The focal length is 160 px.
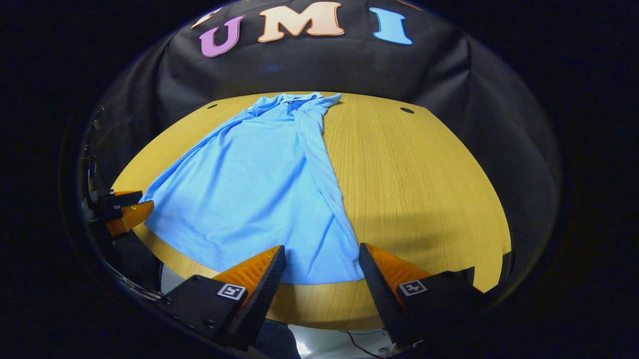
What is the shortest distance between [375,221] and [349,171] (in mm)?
90

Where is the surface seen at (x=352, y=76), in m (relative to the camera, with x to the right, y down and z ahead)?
(0.135, -0.505, 0.514)

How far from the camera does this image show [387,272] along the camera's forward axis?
0.089 metres

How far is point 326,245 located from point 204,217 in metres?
0.159

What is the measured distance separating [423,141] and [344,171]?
0.763 ft

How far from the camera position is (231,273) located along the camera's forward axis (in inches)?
3.29

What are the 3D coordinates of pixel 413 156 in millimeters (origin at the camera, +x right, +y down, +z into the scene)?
(173, -57, 258)

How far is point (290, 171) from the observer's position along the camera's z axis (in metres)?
0.222

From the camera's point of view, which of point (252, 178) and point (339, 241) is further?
point (252, 178)

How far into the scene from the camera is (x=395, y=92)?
21.63 inches

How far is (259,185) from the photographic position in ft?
0.673

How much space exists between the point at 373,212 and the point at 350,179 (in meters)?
0.062

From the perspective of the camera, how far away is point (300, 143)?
26.8 centimetres

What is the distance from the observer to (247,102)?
498mm

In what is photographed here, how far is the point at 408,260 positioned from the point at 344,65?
2.371 feet

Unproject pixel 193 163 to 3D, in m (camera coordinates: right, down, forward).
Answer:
(-0.248, -0.045, 0.238)

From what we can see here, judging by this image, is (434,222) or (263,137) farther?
(263,137)

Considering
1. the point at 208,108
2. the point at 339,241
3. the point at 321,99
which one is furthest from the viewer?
the point at 208,108

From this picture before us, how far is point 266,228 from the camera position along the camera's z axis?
165 millimetres

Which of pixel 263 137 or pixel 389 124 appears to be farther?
pixel 389 124

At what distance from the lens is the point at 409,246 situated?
5.70 inches

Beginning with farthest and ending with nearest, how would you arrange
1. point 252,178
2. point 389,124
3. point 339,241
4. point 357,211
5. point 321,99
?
point 321,99 > point 389,124 > point 252,178 > point 357,211 > point 339,241

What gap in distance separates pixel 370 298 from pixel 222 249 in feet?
0.542
